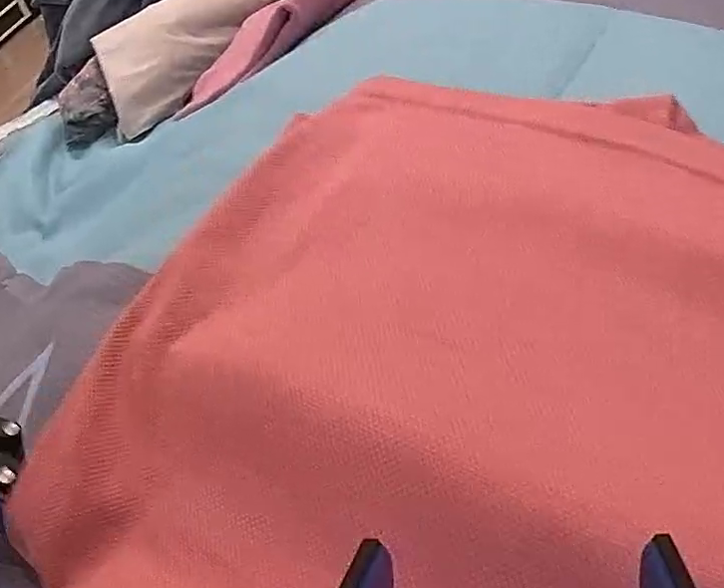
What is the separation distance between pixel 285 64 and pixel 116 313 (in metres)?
0.20

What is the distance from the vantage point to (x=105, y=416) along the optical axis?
0.21 metres

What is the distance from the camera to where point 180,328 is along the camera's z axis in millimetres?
227

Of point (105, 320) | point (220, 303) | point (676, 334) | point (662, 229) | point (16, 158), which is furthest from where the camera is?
point (16, 158)

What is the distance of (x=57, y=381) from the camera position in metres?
0.25

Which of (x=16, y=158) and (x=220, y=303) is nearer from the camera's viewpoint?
(x=220, y=303)

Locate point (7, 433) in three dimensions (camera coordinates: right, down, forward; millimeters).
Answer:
(-147, 47, 214)

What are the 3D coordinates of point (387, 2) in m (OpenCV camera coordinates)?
(0.006, -0.199, 0.388)

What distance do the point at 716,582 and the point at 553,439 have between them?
0.193ft

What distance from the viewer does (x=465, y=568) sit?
143 mm

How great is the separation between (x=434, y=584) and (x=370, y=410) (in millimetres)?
56

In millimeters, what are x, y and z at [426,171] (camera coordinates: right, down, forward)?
(24, -49, 241)

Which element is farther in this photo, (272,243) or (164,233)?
(164,233)

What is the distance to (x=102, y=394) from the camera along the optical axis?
21.7 cm

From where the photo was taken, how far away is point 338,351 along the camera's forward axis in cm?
19.8

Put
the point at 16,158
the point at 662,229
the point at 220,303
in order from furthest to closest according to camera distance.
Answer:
the point at 16,158
the point at 220,303
the point at 662,229

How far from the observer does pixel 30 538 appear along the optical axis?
0.605 feet

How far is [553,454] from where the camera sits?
0.15 m

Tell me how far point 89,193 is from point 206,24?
0.25m

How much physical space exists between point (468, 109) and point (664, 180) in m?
0.09

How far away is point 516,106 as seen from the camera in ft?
0.82

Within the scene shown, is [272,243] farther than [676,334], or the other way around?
[272,243]

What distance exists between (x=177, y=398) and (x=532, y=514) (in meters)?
0.13
